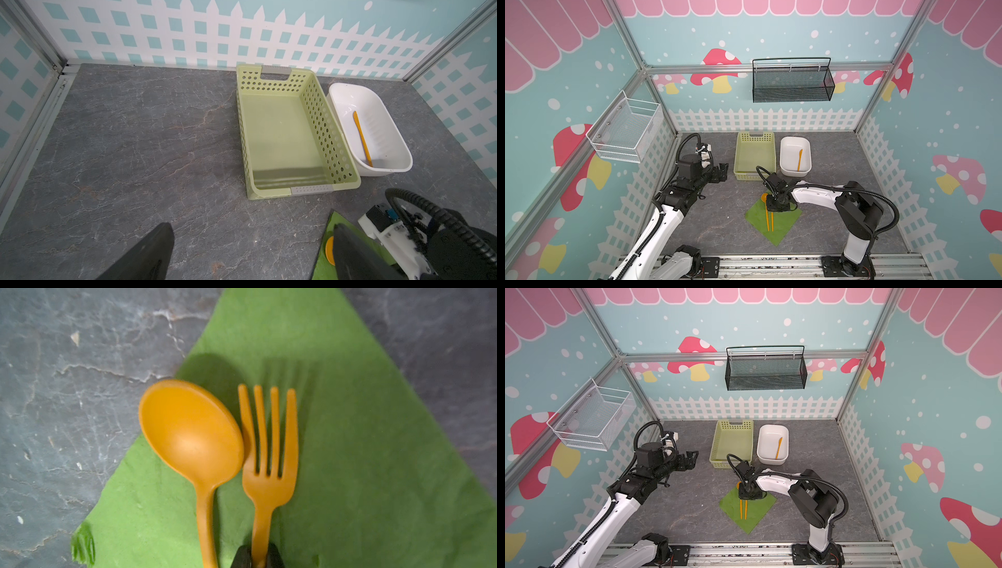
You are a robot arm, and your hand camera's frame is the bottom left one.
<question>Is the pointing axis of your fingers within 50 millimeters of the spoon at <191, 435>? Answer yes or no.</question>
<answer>no</answer>
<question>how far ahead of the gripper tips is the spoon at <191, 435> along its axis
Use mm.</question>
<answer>8 millimeters</answer>
